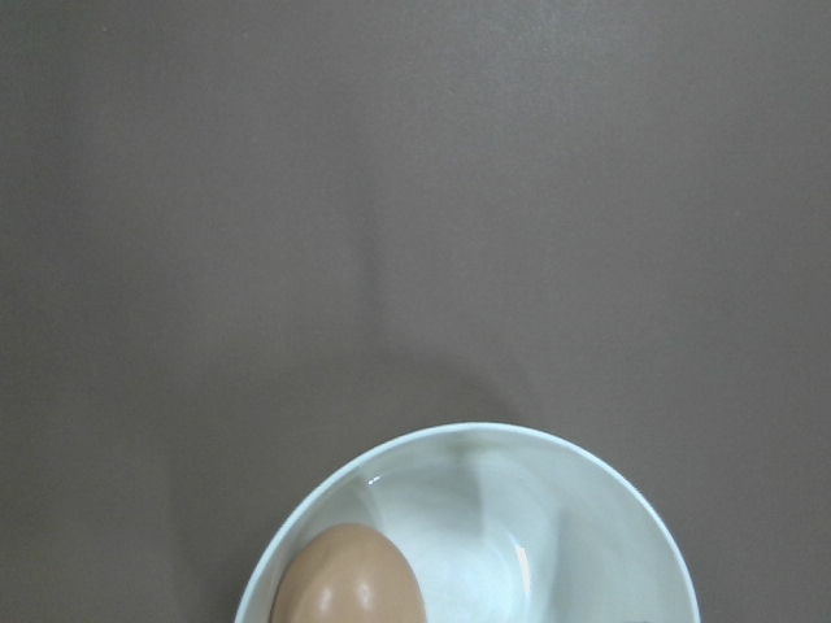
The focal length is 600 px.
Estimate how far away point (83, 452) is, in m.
0.180
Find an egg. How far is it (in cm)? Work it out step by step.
Pixel: (347, 578)
Opposite edges: (285, 573), (413, 573)
Span in pixels = 413 - 285 = 128 px
Physical span ~ 3.5 cm
Distance = focal length * physical span / span in pixels = 600 * 3.5 / 128 = 16.4 cm
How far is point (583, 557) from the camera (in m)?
0.181
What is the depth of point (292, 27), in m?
0.196
